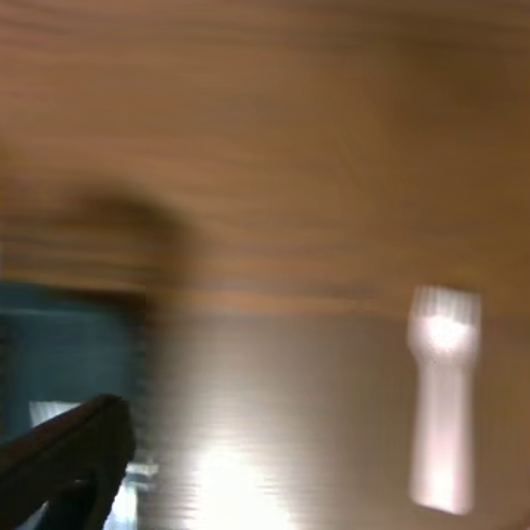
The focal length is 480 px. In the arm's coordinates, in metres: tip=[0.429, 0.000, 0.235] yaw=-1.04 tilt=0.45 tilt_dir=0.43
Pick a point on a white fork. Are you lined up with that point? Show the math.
White fork: pixel (446, 308)
Going straight down, the gripper lands at: (312, 319)
Offset right in the image ≈ 0.097 m
Offset up in the image ≈ 0.009 m
Image right, in the arm's axes = (cos(yaw), sin(yaw)) = (cos(-1.04), sin(-1.04)) = (0.506, -0.862)
Image up, in the arm's axes = (-sin(yaw), cos(yaw)) = (0.862, 0.506)
Move = offset right × image right + offset up × image up = 0.097 × (0.506, -0.862) + 0.009 × (0.862, 0.506) = (0.057, -0.079) m
Target = tip + move = (0.429, 0.000) + (0.057, -0.079) = (0.486, -0.079) m
Length of the move = √(0.057² + (-0.079)²) = 0.097 m
Lined up (within 0.02 m)? 0.097 ≥ 0.02, so no
